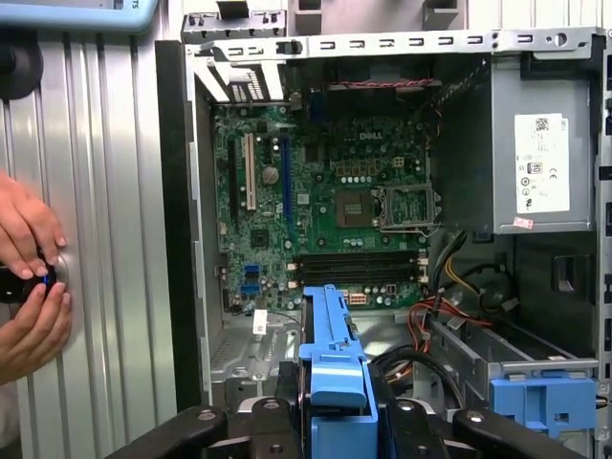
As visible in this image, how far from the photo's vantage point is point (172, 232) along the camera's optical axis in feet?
0.935

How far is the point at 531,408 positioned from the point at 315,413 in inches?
10.50

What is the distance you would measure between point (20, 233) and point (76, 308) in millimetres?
112

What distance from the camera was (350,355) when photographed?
0.447ft

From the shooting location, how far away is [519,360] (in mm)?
335

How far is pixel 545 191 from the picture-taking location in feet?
0.980

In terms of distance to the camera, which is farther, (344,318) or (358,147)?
(358,147)

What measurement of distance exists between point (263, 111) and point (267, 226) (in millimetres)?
131

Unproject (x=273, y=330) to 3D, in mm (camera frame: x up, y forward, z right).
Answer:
(-109, 429, -37)

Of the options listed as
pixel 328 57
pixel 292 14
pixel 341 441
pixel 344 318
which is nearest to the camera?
pixel 341 441

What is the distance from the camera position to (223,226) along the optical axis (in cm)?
43.6

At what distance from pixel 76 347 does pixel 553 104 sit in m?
0.568

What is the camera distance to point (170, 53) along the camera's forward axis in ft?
0.914

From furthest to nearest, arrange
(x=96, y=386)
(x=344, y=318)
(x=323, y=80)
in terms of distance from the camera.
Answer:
1. (x=96, y=386)
2. (x=323, y=80)
3. (x=344, y=318)

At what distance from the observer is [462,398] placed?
34.7cm

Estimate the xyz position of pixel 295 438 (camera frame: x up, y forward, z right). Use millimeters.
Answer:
(-50, 91, -3)

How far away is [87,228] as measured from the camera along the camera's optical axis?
0.458 m

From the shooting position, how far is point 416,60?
11.27 inches

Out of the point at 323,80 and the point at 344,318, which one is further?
the point at 323,80

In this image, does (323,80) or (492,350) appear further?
(492,350)

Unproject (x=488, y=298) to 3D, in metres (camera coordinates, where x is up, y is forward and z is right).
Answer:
(-0.077, 0.451, 0.218)

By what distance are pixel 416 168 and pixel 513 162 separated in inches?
5.41

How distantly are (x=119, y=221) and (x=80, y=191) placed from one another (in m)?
0.058
